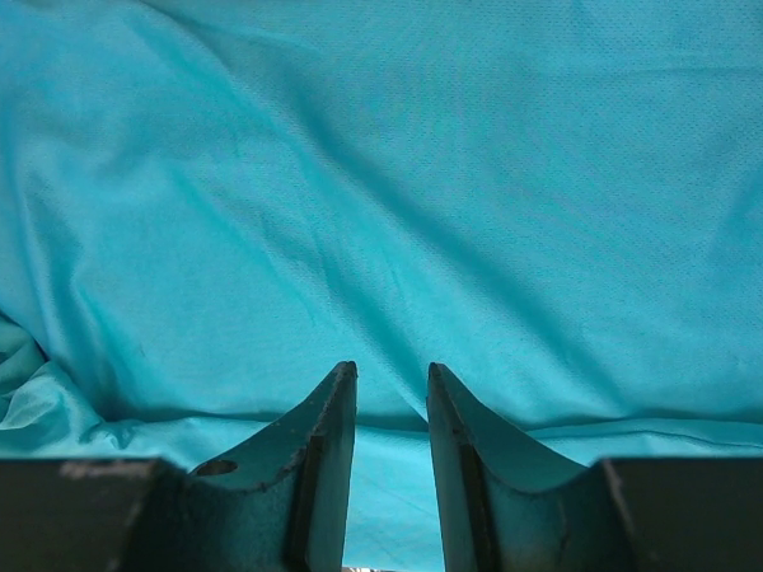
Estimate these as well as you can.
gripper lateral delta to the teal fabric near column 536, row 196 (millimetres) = 62 right
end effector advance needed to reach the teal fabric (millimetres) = 93
